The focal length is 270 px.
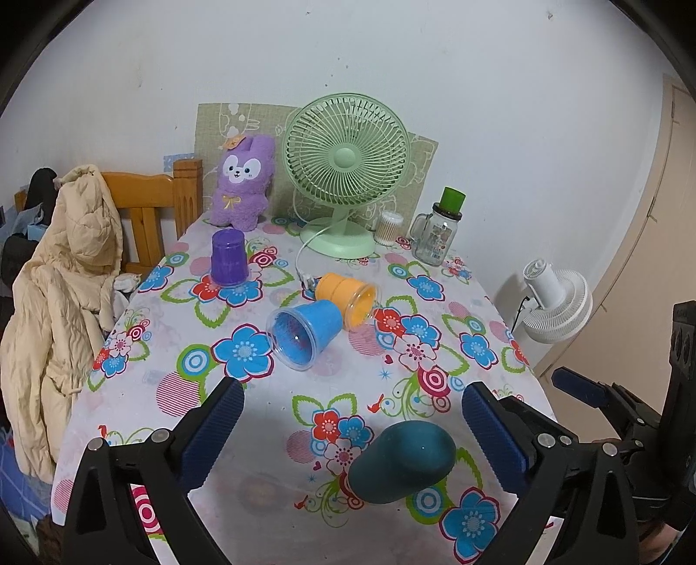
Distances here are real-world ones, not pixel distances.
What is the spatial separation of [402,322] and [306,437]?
0.820 ft

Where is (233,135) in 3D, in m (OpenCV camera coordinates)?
(-0.276, -0.395, 0.496)

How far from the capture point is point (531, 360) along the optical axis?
1181 millimetres

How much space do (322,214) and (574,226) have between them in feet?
3.094

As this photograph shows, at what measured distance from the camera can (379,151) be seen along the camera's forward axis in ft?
1.265

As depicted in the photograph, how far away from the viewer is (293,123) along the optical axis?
1.190ft

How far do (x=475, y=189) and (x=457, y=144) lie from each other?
143 millimetres

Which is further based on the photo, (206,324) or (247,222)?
(247,222)

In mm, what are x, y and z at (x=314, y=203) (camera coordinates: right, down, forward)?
(-92, -254, 643)

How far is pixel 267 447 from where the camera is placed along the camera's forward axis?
23.5 centimetres

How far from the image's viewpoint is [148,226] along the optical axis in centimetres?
56.1

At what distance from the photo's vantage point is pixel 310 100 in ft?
1.547

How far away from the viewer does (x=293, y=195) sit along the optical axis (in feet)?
2.037

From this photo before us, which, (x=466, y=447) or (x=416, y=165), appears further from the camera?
(x=416, y=165)

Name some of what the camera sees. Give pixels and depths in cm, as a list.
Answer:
- orange cup (348, 297): 36.1 cm
- bench (487, 300): 56.7 cm

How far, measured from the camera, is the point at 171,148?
47.5cm

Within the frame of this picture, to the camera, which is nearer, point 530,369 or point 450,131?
point 530,369

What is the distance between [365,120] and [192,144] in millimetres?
442
